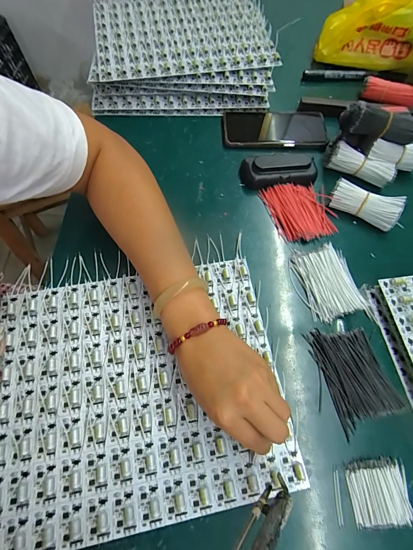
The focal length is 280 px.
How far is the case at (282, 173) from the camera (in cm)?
40.9
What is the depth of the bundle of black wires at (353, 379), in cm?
29.7
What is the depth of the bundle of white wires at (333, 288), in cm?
34.4
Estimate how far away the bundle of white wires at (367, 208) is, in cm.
37.8
